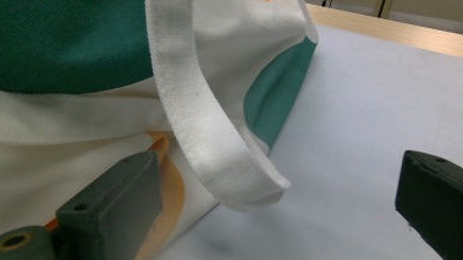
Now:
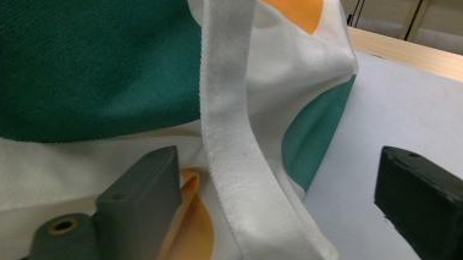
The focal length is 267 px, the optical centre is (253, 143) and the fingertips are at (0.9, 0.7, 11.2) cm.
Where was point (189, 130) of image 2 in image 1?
[151, 91]
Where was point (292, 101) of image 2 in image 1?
[251, 64]
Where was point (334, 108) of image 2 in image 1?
[293, 71]
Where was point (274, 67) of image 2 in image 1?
[222, 22]
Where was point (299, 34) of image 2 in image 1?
out of view
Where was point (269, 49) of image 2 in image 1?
[217, 6]
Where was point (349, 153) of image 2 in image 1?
[312, 113]
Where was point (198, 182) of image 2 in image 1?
[167, 144]
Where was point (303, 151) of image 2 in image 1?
[265, 110]
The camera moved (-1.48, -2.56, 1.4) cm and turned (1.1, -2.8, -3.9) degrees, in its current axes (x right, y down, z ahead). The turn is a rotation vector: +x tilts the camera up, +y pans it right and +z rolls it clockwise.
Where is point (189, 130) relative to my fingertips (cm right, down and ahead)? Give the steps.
Same point in image 1: (151, 91)
Lens distortion: small
With the camera's turn undone = (151, 91) rotated by (-1.1, 2.8, 3.9) degrees = (170, 91)
Disparity in y = 91 − 130 = -39 px
Pixels from centre = 91 − 143 = -52 px
Depth = (focal length × move down − pixels from centre × move ahead) ÷ disparity = (267 × (-2.56) − (-52) × 1.4) ÷ (-39) = (-683.52 − (-72.8)) ÷ (-39) = -610.72 ÷ (-39) = 15.7 cm
Right of the camera = (x − centre x) × depth ÷ focal length = (189 − 253) × 15.7 ÷ 267 = -3.8 cm
Down from the camera = (y − centre y) × depth ÷ focal length = (130 − 143) × 15.7 ÷ 267 = -0.8 cm
From the fingertips = (right, down, depth) − fingertips = (-3.8, -0.8, 15.7) − (0.9, 0.7, 11.2) = (-4.7, -1.5, 4.5) cm
Would closing now pinch that exact spot? no
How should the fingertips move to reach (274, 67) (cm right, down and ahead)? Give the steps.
Same point in image 1: (222, 22)
Lens distortion: small
With the camera's turn undone = (222, 22) rotated by (-1.1, 2.8, 3.9) degrees = (243, 27)
Disparity in y = 27 − 67 = -40 px
Pixels from centre = 27 − 143 = -116 px
Depth = (focal length × move down − pixels from centre × move ahead) ÷ disparity = (267 × (-2.56) − (-116) × 1.4) ÷ (-40) = (-683.52 − (-162.4)) ÷ (-40) = -521.12 ÷ (-40) = 13.0 cm
Right of the camera = (x − centre x) × depth ÷ focal length = (274 − 253) × 13.0 ÷ 267 = 1.0 cm
Down from the camera = (y − centre y) × depth ÷ focal length = (67 − 143) × 13.0 ÷ 267 = -3.7 cm
From the fingertips = (right, down, depth) − fingertips = (1.0, -3.7, 13.0) − (0.9, 0.7, 11.2) = (0.1, -4.4, 1.8) cm
Would closing now pinch that exact spot? no
